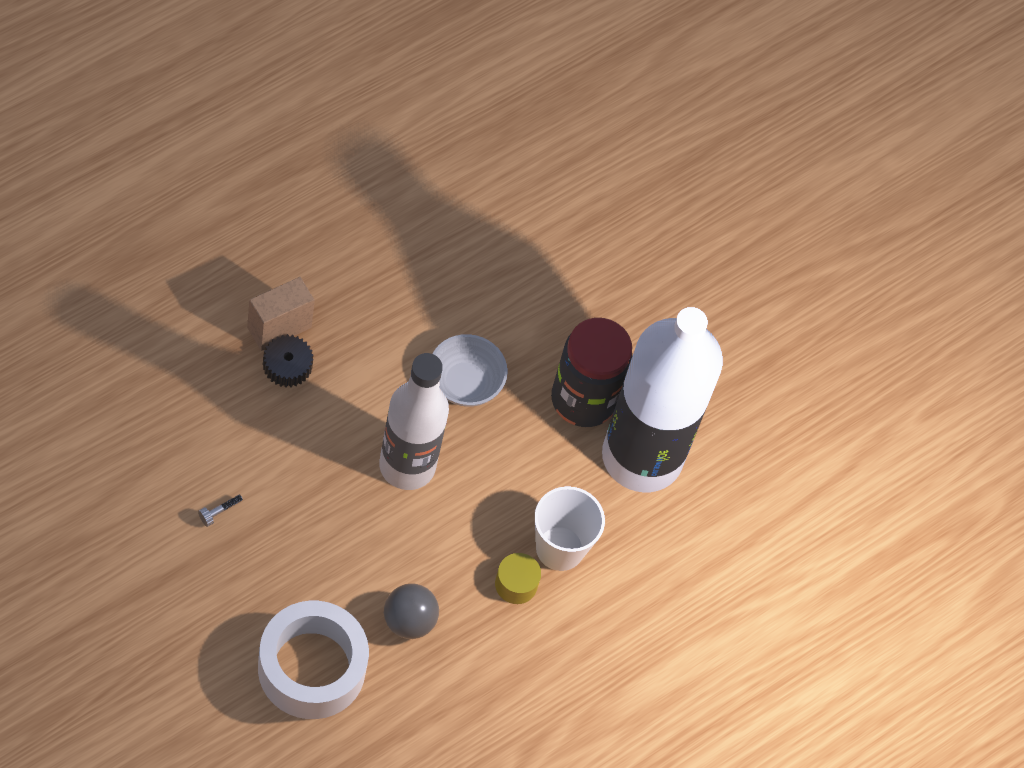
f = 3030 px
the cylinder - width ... 0.04 m.
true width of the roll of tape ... 0.11 m.
